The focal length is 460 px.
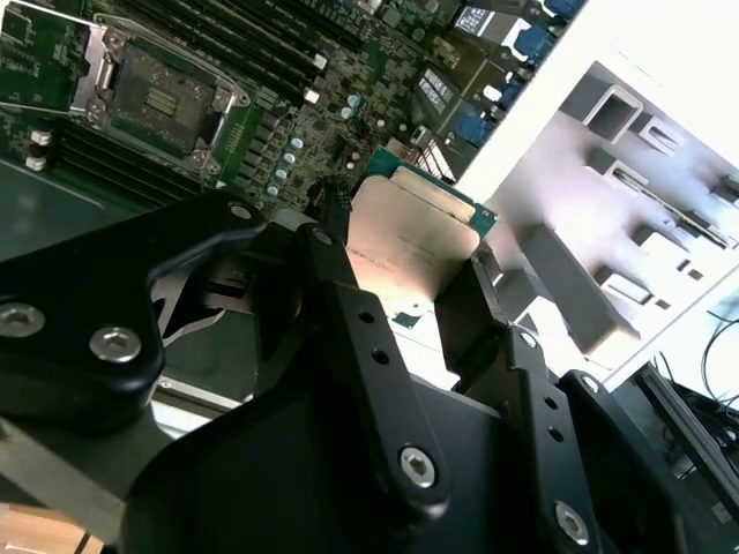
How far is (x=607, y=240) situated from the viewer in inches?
15.71

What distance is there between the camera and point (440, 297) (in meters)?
0.161

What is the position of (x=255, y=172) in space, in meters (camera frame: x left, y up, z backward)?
(0.083, 0.074, -0.337)

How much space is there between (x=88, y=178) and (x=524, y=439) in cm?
35.7

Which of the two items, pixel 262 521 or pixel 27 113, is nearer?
pixel 262 521

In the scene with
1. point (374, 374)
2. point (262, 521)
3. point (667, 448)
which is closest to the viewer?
point (262, 521)

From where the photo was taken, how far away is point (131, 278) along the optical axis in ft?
0.255

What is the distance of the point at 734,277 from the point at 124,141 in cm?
54.8

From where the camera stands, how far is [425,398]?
0.287 feet

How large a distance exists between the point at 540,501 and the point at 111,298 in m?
0.075

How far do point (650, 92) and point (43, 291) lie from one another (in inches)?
15.53

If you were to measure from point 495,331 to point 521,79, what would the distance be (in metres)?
0.131

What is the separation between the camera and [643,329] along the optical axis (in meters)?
0.467

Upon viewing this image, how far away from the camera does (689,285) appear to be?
1.441 feet

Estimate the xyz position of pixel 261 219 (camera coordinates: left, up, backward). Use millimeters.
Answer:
(26, 13, -111)

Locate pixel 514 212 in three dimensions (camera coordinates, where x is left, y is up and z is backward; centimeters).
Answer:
(-12.2, 5.1, -38.2)

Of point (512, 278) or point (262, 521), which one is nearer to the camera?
point (262, 521)

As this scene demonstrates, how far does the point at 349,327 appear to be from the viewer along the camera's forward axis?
8.4 cm

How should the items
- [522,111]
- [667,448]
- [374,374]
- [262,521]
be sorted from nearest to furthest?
[262,521] → [374,374] → [522,111] → [667,448]

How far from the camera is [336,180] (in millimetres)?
149

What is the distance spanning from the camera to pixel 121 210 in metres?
0.347

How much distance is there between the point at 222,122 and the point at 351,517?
0.995ft

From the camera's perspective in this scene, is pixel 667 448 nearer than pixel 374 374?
No
